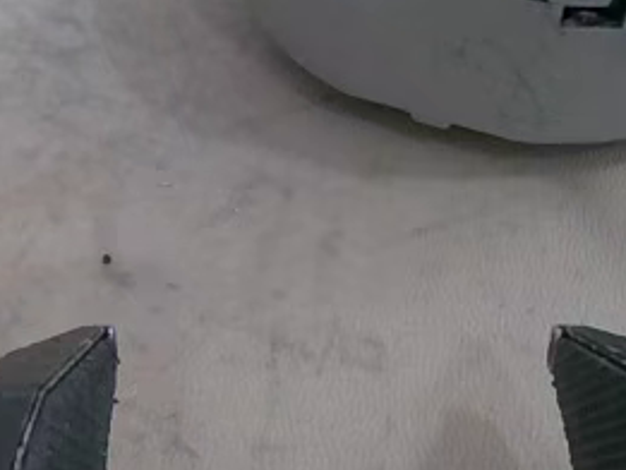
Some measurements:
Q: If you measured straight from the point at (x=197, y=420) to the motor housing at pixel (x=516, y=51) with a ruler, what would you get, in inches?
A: 2.2 inches
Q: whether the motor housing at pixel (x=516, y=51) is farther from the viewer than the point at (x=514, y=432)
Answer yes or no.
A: Yes
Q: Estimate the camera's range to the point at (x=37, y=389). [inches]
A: 3.4 inches
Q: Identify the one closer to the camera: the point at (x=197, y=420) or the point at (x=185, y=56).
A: The point at (x=197, y=420)
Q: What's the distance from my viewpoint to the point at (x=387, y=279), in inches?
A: 4.4 inches
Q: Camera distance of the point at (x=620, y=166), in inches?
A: 4.9 inches
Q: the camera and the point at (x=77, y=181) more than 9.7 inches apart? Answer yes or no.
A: No
